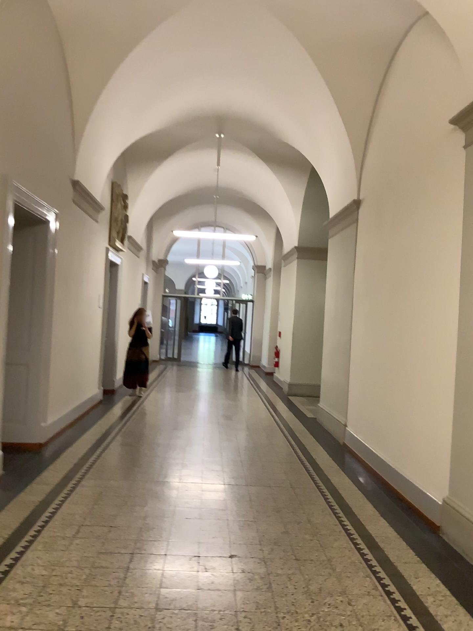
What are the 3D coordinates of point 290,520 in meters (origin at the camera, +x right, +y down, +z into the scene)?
(0.39, 1.51, 3.84)

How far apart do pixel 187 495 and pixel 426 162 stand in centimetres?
338

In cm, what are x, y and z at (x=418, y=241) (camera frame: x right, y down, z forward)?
(157, -63, 455)

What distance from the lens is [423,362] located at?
14.2 ft

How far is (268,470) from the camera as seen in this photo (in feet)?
16.4

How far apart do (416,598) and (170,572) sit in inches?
53.5

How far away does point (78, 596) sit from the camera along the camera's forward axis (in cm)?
266

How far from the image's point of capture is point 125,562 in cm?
306

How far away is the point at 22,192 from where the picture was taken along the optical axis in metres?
4.53

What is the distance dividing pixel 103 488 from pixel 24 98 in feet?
11.0

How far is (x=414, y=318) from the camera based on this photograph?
15.1 feet

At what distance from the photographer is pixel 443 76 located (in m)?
4.16

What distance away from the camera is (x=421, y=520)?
13.2 feet

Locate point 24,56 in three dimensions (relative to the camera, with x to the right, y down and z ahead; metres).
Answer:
(-1.82, -2.20, 4.50)

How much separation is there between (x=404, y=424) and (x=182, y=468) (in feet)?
6.77

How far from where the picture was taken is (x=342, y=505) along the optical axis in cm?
419

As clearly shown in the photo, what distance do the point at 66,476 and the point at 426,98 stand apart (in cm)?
445

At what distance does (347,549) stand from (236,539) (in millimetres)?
721
